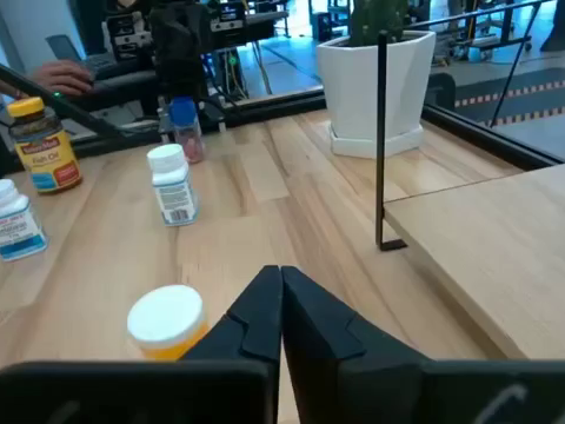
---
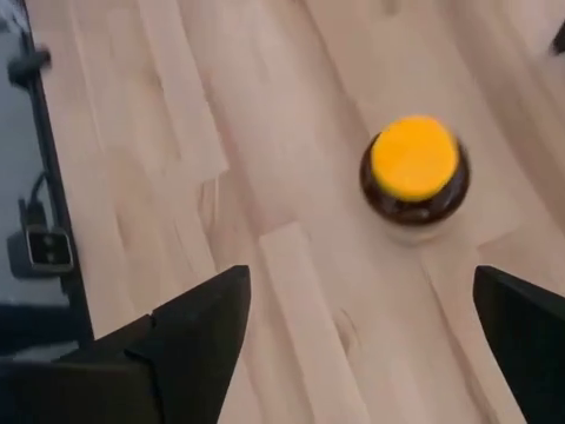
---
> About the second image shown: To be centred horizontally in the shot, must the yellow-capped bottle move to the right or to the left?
left
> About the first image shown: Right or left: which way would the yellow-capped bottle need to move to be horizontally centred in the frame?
right
